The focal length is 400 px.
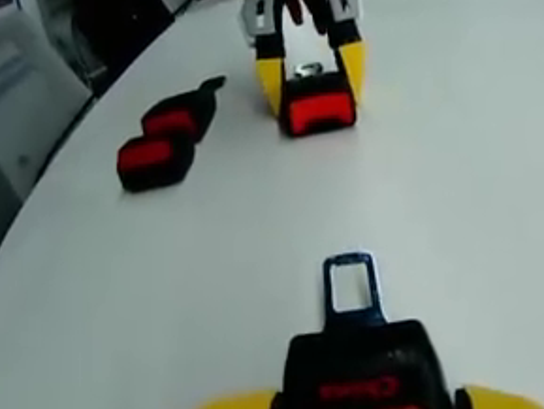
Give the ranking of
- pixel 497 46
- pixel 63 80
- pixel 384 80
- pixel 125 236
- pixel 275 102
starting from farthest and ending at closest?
pixel 63 80
pixel 497 46
pixel 384 80
pixel 275 102
pixel 125 236

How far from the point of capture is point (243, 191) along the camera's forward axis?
0.806ft

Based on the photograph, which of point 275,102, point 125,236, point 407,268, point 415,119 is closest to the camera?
point 407,268

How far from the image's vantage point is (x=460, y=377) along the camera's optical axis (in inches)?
4.72

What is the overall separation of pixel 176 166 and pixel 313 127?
0.318ft

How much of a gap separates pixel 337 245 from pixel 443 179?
0.248 feet

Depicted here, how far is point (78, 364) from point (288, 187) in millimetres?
155

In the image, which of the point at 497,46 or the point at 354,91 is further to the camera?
the point at 497,46

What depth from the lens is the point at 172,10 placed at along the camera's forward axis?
3.935ft

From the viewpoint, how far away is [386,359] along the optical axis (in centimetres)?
10.9

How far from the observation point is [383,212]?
20.0 cm

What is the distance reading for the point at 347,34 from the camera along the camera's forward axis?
0.284m

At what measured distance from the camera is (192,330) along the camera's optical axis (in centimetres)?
16.9

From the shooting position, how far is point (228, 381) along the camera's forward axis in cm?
14.4

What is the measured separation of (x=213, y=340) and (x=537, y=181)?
0.191 m

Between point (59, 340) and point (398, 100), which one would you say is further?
point (398, 100)

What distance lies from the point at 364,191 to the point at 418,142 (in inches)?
2.46

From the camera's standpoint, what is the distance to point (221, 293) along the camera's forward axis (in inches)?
7.21

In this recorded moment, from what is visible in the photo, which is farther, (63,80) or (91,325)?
(63,80)

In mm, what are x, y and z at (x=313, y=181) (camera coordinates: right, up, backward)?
(25, 13, -236)

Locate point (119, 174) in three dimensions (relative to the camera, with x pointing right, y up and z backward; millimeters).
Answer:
(-107, 21, -263)

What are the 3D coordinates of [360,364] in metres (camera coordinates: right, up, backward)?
(0.025, -0.048, -0.110)

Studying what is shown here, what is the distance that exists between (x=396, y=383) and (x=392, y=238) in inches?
3.66
